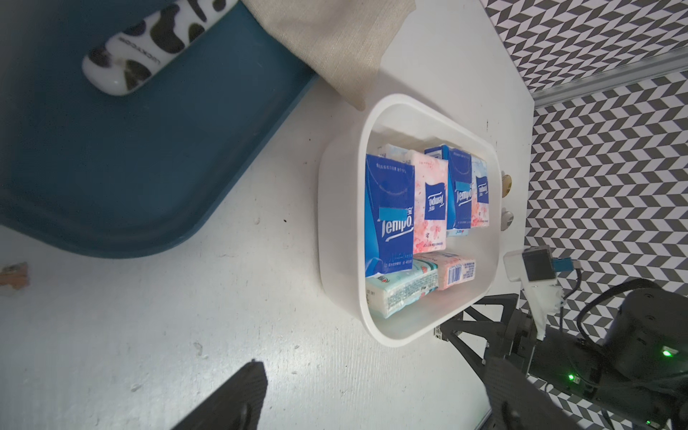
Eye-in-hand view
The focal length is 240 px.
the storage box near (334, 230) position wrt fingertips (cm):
1.7 to the left, 0.9 up, 8.7 forward
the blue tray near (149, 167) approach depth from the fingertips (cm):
5.8
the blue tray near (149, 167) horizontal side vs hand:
left
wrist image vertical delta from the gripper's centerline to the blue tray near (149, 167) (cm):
5.8 up
